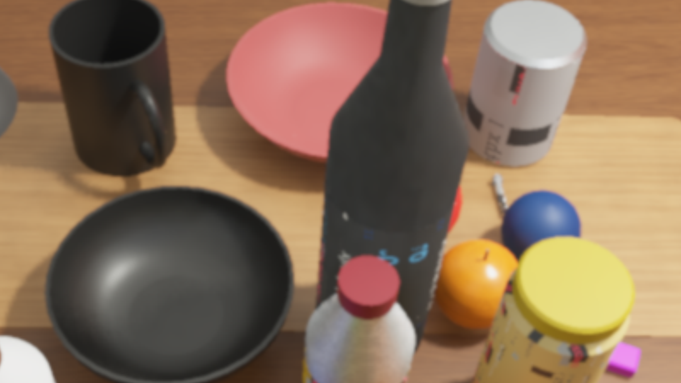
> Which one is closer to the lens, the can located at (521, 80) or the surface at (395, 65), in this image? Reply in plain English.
Should be the surface at (395, 65).
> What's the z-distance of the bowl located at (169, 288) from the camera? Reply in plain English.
I'd estimate 0.66 m.
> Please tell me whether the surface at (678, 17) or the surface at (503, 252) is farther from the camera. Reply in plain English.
That's the surface at (678, 17).
